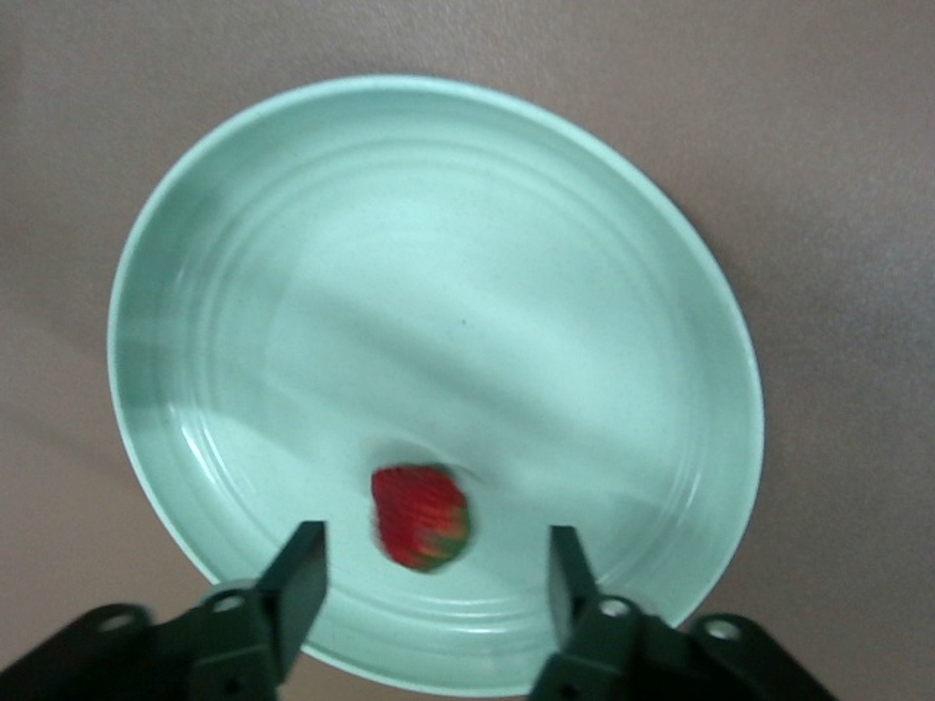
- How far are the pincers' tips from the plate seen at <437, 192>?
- The plate seen at <437, 192> is 0.110 m away.
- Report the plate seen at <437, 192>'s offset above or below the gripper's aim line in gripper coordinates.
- It's 0.109 m up in the gripper's frame.
